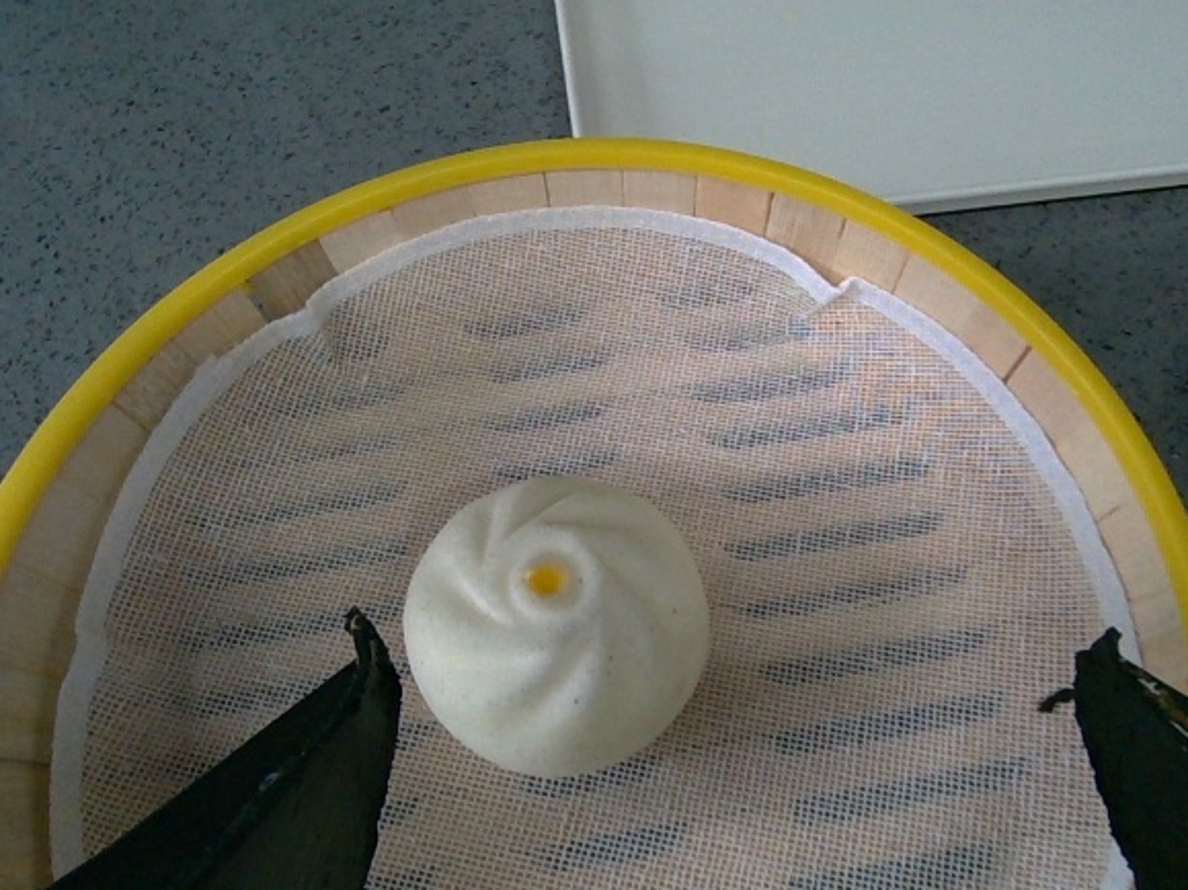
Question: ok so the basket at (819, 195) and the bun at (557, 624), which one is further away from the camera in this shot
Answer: The basket is deeper.

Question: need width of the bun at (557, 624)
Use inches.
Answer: I'd estimate 2.1 inches.

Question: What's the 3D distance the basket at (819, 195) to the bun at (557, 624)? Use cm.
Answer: The distance is about 10.7 centimeters.

